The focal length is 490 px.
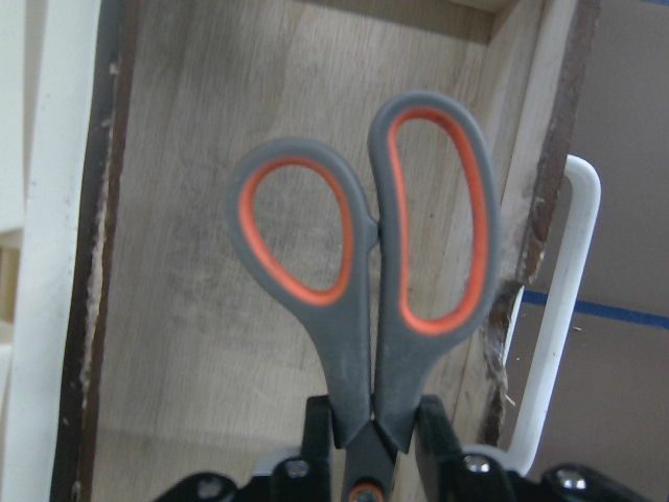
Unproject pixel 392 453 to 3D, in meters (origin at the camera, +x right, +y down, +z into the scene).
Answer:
(0.017, 0.061, 0.149)

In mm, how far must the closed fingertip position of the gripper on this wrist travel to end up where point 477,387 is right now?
74

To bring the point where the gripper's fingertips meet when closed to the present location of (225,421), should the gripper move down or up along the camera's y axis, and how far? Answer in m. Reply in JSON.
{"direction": "down", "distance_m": 0.035}

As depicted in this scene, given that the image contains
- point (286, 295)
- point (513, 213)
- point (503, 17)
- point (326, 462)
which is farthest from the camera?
point (503, 17)

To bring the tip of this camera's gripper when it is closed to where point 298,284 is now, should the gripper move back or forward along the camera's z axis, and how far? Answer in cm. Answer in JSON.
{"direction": "back", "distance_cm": 2.0}

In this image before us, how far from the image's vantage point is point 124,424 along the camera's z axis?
261 millimetres

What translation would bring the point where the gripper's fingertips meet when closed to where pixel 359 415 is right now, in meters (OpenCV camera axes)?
(-0.005, -0.009, -0.016)

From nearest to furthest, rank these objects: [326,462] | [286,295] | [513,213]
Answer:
[326,462], [286,295], [513,213]

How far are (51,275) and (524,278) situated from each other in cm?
17.6

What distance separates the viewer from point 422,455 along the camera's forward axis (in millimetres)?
138

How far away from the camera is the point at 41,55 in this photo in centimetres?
14.3

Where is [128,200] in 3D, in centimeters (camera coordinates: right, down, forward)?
(-10.6, -2.7, 24.9)

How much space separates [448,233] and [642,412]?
10.58 inches

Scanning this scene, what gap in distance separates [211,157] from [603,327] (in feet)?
1.08

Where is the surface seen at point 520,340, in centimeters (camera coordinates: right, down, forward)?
(14.7, 7.0, 38.8)

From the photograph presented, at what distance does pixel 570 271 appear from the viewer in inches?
9.14

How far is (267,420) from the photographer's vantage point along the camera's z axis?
0.27 meters

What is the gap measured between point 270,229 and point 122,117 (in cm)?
10.2

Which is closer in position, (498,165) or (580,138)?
(498,165)

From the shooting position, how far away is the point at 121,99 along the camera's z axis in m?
0.17

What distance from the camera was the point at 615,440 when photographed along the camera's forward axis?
397 mm

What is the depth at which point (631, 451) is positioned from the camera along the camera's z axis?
15.64 inches

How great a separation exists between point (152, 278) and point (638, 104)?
372 millimetres

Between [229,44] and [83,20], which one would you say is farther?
[229,44]

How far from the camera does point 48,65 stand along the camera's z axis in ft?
0.47

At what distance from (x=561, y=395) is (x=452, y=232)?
0.22m
